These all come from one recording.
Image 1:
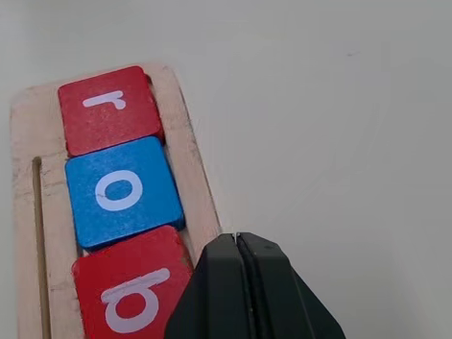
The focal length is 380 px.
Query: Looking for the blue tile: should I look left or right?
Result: Left.
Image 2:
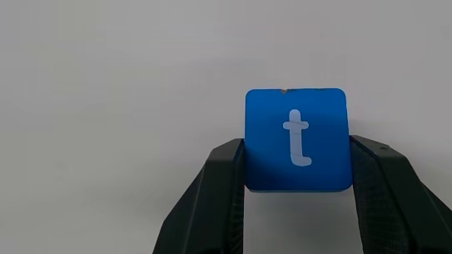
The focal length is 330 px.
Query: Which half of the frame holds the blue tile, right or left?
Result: Right.
